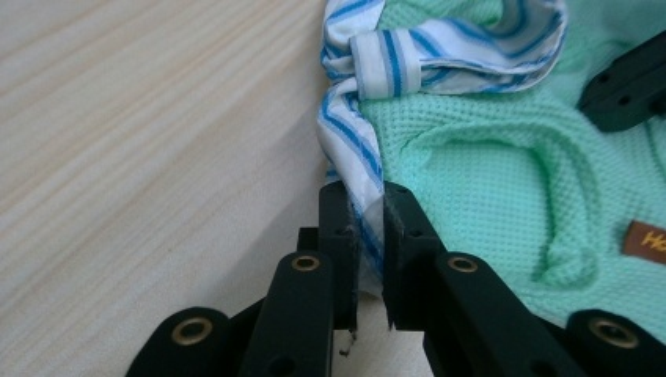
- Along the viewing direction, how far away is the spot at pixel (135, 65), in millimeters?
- 135 mm
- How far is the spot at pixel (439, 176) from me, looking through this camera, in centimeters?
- 10.5 cm
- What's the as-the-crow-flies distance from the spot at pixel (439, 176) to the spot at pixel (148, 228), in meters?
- 0.095 m
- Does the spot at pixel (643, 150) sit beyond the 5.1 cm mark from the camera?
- yes
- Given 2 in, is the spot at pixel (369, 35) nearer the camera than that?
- no
